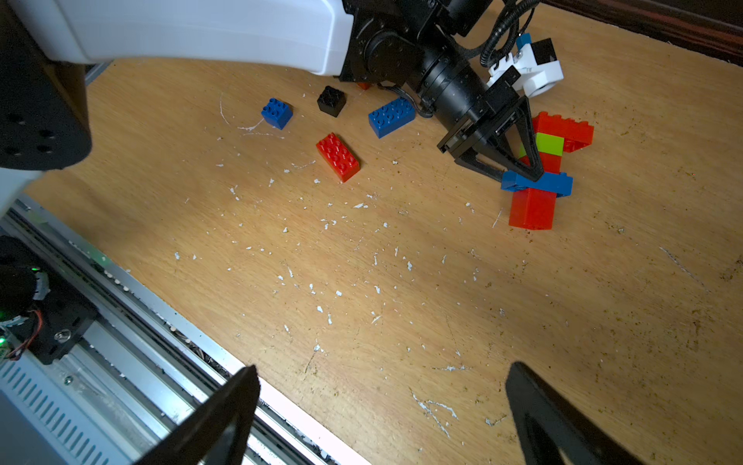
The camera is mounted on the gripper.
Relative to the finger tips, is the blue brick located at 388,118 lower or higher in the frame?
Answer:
higher
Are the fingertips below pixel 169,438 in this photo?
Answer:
no
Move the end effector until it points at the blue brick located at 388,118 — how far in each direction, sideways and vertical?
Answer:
1.4 cm to the right, then 5.5 cm up
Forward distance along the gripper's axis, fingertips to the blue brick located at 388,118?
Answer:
~34.0 cm
